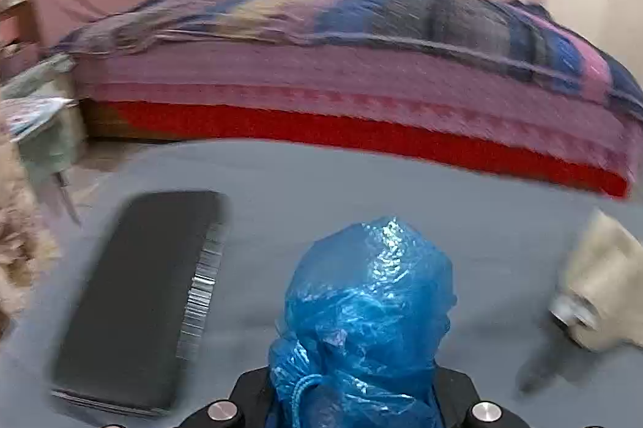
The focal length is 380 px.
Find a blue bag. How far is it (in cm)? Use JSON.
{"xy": [368, 299], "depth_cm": 8.8}
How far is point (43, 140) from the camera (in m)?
0.59
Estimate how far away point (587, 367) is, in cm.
17.5
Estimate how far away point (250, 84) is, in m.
1.03
